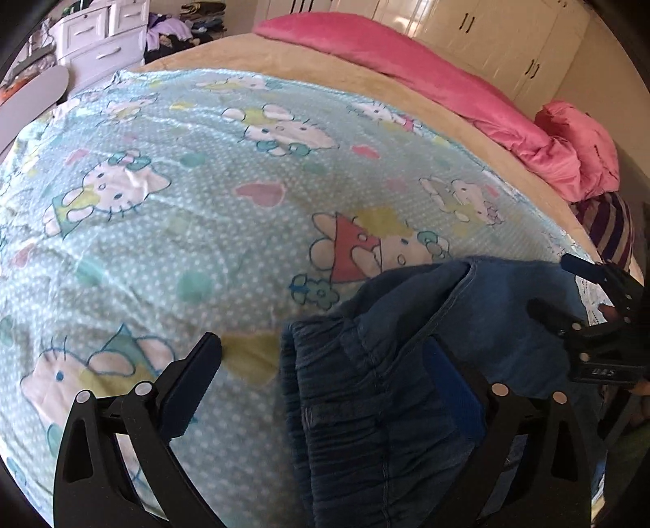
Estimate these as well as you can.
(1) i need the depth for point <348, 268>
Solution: The depth is 154 millimetres.
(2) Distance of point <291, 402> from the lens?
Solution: Point <291, 402> sits about 104 millimetres away.
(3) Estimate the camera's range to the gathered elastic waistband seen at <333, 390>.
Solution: It's 99 millimetres away.
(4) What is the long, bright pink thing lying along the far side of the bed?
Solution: It looks like a pink blanket or bed cover that has been pushed aside.
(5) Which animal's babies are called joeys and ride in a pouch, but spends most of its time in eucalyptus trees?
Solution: The koala
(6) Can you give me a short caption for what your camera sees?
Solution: Black robot grippers reach toward a dark blue garment on a bed with a cartoon-print cover.
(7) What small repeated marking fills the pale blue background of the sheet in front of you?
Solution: Small white polka dots
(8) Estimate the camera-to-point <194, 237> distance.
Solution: 138 millimetres, roughly.
